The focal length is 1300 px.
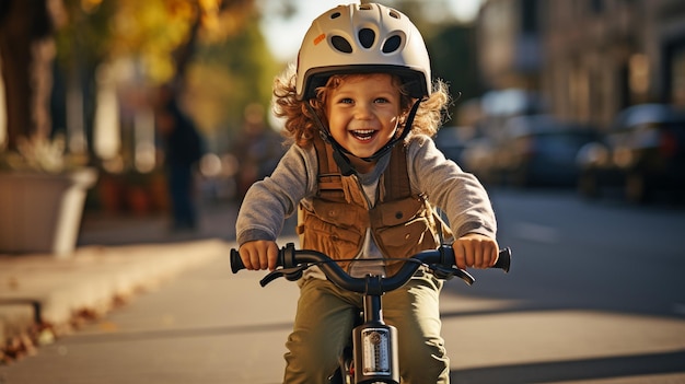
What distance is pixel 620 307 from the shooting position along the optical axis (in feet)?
30.8

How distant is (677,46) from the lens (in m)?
36.6

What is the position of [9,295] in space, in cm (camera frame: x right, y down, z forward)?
(-222, 69, 862)

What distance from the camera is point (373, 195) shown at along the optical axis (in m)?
4.23

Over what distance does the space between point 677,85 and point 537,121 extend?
169 inches

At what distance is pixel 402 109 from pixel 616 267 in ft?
27.8

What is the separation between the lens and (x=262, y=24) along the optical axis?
4594 cm

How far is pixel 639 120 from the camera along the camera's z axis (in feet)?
72.6

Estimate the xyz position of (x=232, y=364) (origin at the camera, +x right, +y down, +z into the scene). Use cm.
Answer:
(-60, 95, 710)

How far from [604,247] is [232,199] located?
17911 millimetres

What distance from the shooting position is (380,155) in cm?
417

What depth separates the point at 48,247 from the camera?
534 inches

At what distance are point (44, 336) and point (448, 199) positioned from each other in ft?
15.1

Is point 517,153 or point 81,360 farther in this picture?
point 517,153

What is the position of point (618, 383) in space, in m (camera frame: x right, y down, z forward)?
(1.35, 0.93, 6.33)

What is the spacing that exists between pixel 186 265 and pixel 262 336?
6041 millimetres

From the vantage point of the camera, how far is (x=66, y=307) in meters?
9.00

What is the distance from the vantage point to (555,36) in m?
52.8

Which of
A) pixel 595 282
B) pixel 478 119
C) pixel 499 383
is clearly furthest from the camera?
pixel 478 119

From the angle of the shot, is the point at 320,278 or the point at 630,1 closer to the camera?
the point at 320,278

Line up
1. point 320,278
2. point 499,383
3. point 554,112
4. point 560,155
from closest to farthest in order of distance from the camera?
point 320,278, point 499,383, point 560,155, point 554,112

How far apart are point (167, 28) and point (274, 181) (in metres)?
27.3

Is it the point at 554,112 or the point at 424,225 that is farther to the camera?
the point at 554,112
